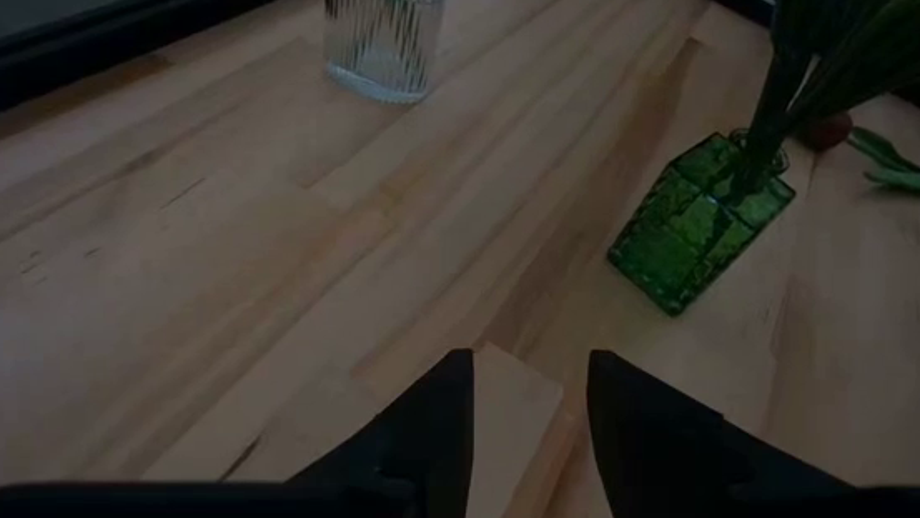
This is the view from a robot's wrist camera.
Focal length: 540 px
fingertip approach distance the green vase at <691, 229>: 0.159m
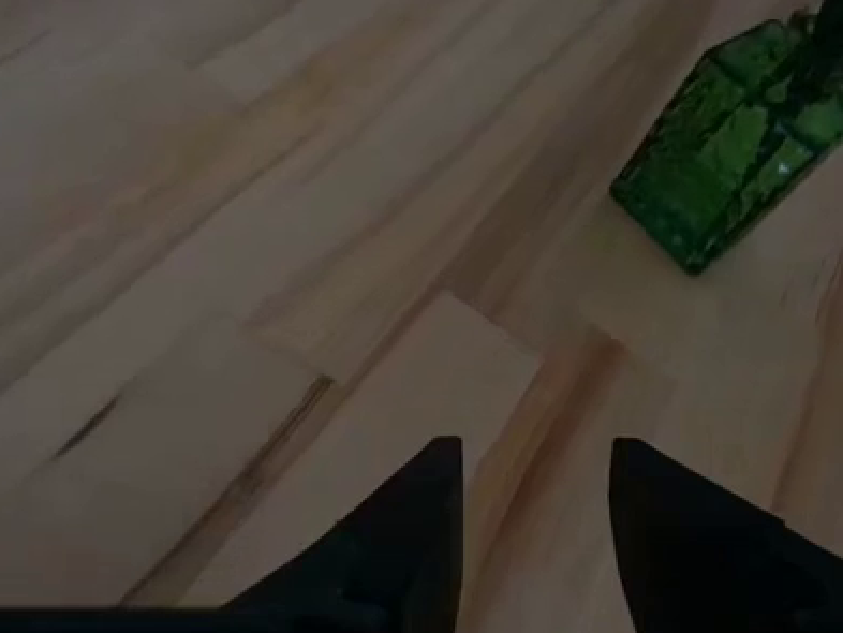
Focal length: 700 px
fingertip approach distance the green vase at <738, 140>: 0.156m
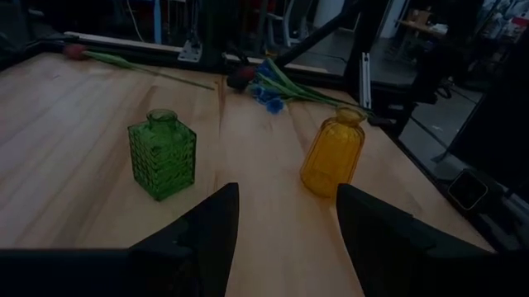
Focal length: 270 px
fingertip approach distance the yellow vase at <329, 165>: 0.207m
